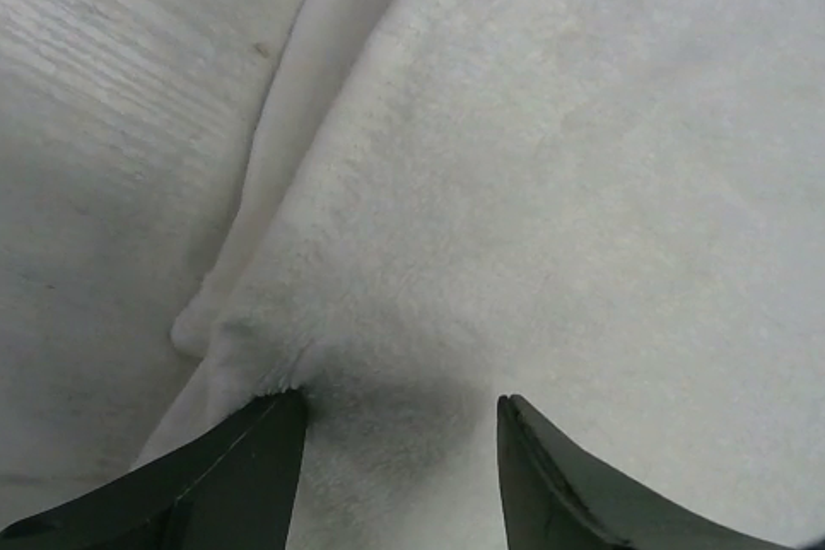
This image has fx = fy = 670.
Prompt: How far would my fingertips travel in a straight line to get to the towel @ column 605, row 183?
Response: 94 millimetres, roughly.

